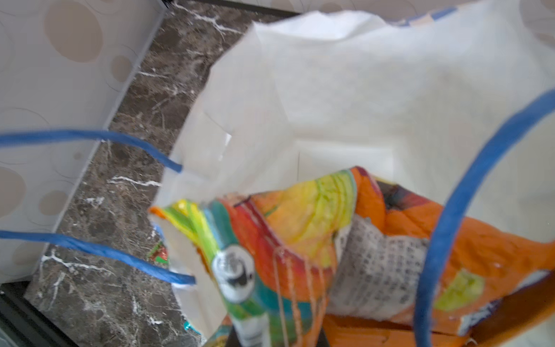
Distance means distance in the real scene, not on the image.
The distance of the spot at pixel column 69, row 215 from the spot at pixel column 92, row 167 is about 103 mm.
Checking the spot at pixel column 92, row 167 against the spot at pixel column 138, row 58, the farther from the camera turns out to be the spot at pixel column 138, row 58.
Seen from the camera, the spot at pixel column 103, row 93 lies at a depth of 571 mm.
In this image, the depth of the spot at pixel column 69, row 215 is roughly 507 mm.
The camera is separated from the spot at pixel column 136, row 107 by 534 mm.
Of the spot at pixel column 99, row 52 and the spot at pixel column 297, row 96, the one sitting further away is the spot at pixel column 99, row 52.
